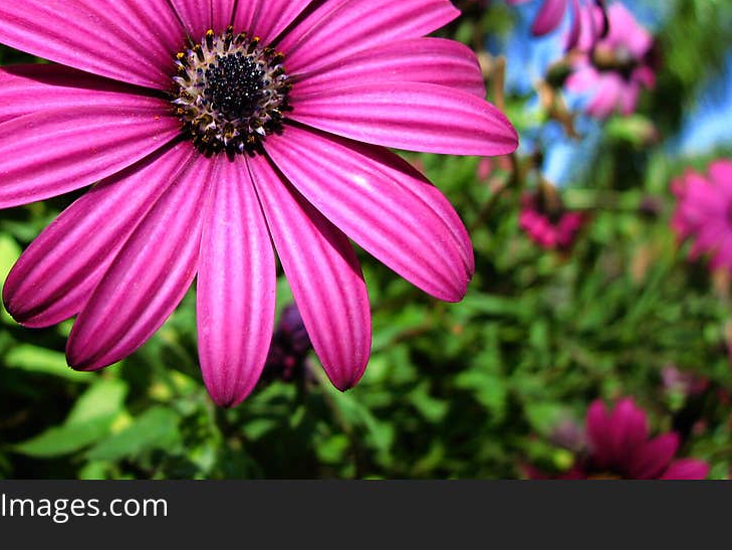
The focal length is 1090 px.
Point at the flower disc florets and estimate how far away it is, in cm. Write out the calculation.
Pixel: (230, 93)
Endpoints: (227, 28), (233, 155)
Apparent span = √((233 - 227)² + (155 - 28)²) = 127 px
True span ≈ 1.5 cm
Depth = focal length × true span / apparent span = 1090 × 1.5 / 127 = 12.9 cm
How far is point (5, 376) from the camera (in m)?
0.14
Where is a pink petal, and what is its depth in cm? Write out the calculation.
Pixel: (235, 286)
Endpoints: (233, 404), (235, 159)
Apparent span = √((235 - 233)² + (404 - 159)²) = 245 px
True span ≈ 2.4 cm
Depth = focal length × true span / apparent span = 1090 × 2.4 / 245 = 10.7 cm
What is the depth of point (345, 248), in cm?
11.4
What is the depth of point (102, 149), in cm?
11.1
